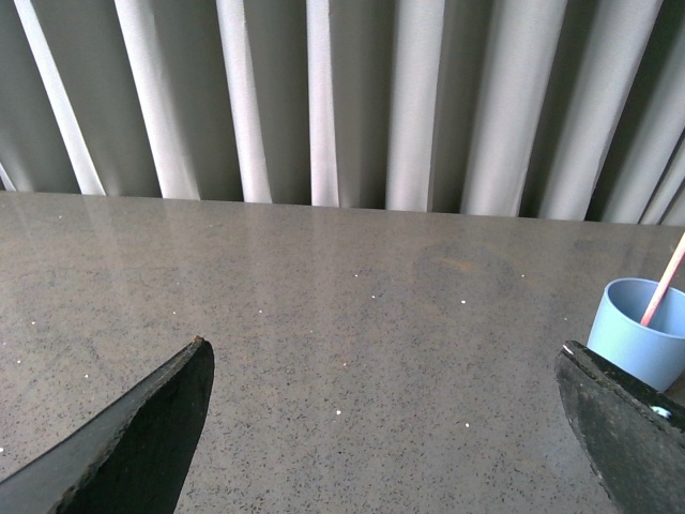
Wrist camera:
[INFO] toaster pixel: Not in view.
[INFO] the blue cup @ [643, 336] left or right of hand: Right.
